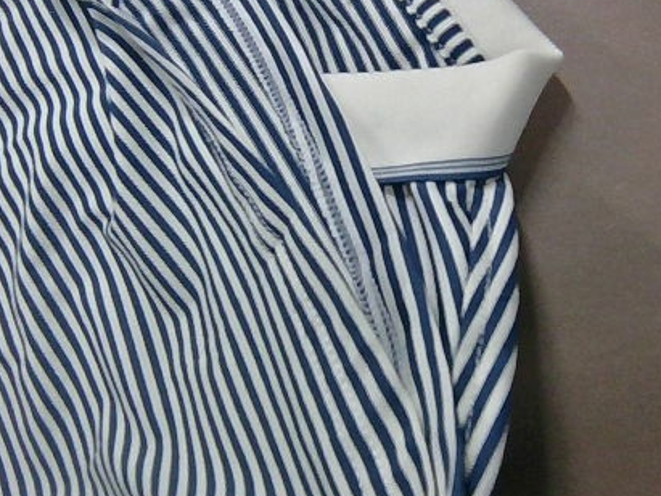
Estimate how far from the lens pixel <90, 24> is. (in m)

0.30

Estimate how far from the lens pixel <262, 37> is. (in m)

0.26

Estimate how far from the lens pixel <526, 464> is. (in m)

0.23

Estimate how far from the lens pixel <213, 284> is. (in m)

0.26

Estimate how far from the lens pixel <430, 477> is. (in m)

0.21

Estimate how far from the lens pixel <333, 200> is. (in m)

0.24

